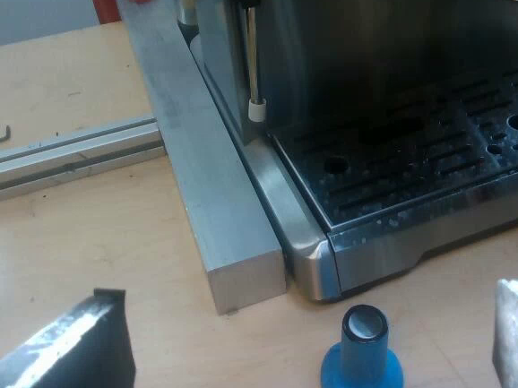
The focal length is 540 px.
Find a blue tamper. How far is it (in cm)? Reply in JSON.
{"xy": [361, 371], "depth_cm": 30.3}
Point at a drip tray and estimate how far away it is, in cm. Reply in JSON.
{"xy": [449, 136], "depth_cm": 41.3}
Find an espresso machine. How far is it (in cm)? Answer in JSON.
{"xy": [395, 107], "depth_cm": 43.9}
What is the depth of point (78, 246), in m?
0.431
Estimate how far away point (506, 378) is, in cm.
11.4
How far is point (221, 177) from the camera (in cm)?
40.3
